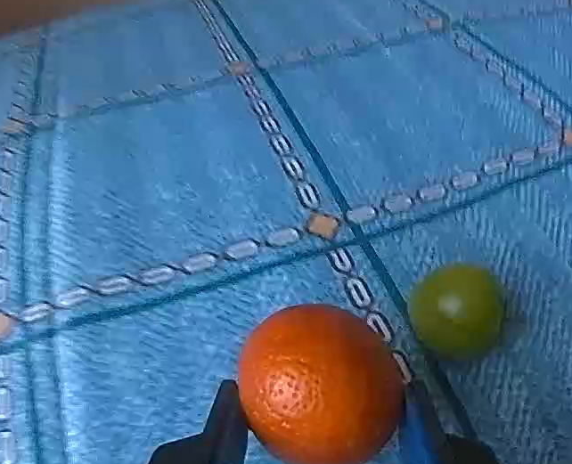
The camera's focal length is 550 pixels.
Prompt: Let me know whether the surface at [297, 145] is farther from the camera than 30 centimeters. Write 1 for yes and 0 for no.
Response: 0

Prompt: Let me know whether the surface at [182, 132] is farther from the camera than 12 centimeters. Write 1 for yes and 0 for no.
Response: 1

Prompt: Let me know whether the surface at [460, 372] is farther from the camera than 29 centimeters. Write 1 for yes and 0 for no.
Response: 0

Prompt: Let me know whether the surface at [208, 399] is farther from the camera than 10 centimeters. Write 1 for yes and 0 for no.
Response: 1

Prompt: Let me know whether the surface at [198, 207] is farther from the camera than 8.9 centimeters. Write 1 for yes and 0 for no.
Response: 1

